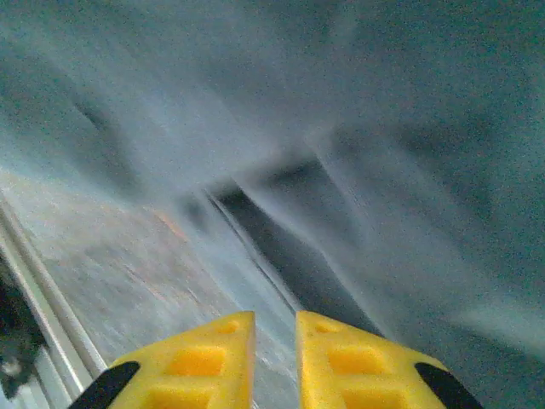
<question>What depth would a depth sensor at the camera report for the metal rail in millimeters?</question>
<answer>257 mm</answer>
